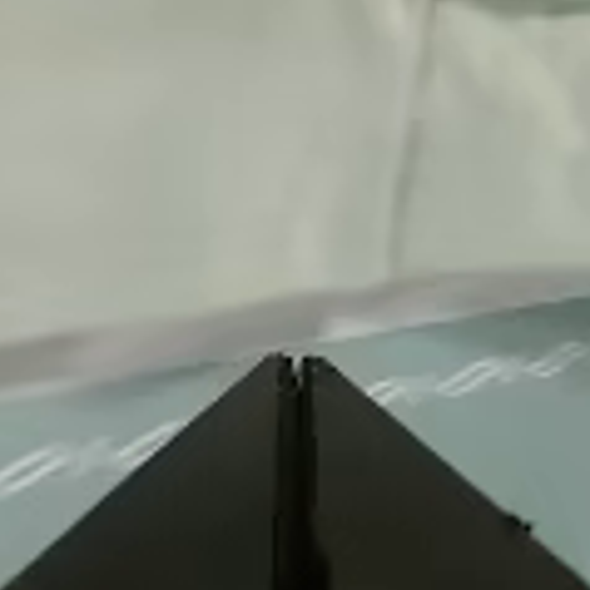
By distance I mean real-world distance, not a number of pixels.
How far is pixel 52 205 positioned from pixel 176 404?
63 millimetres

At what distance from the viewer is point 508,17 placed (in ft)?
1.273

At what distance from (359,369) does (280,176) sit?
0.062m

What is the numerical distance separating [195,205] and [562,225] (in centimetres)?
13.1

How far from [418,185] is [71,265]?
0.113 metres

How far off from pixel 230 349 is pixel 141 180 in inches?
2.10

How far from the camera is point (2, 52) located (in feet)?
1.025

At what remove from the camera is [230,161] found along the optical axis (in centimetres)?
34.0

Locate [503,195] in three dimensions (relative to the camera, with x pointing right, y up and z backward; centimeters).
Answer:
(6.7, 3.2, -38.3)

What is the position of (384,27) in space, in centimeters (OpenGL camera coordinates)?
(2.8, 8.3, -36.6)

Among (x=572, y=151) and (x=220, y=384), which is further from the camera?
(x=572, y=151)

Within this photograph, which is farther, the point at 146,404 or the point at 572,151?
the point at 572,151

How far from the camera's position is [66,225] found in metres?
0.318

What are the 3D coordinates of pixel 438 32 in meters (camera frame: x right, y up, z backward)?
(0.046, 0.084, -0.375)

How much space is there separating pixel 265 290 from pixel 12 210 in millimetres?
75

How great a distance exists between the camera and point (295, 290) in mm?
347

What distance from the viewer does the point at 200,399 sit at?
33.2cm

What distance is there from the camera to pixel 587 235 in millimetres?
398

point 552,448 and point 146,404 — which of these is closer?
point 146,404

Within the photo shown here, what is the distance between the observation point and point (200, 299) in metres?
0.334

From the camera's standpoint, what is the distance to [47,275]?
12.40 inches
